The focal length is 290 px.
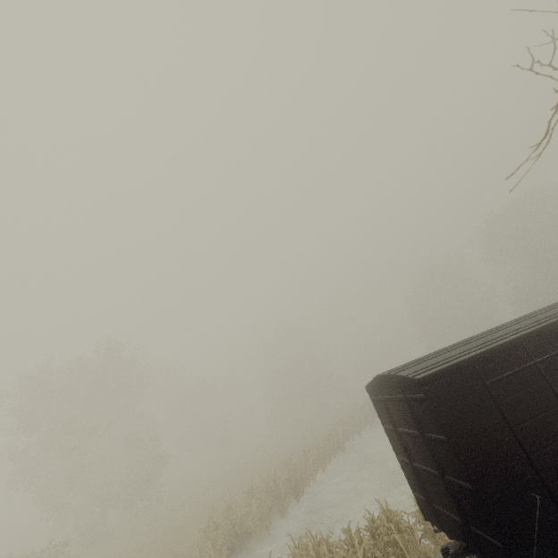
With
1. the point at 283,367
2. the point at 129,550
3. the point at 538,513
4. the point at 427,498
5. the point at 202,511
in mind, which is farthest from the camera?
the point at 283,367

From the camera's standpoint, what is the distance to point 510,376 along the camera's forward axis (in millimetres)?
6111

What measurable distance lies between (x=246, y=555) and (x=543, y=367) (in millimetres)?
15716

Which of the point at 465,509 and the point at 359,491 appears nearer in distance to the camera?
the point at 465,509

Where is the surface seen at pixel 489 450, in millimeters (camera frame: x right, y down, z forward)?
(4094, 3340, 5534)

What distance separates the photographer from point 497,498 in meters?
5.22

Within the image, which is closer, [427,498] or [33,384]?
[427,498]

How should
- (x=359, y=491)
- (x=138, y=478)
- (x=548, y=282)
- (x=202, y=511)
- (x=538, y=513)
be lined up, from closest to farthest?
(x=538, y=513), (x=359, y=491), (x=202, y=511), (x=138, y=478), (x=548, y=282)

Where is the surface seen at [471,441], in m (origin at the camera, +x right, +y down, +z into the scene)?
(3.78, 3.19, 5.58)

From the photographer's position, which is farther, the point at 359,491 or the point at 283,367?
the point at 283,367

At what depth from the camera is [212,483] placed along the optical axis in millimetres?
30568

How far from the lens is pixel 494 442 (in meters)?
5.59

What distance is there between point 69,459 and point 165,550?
38.9ft

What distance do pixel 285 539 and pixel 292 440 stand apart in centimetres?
2520

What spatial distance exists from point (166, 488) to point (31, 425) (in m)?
20.6

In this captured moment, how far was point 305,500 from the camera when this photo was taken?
1787 cm

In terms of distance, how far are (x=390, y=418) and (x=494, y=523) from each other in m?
2.94

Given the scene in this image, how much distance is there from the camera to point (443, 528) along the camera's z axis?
6929 millimetres
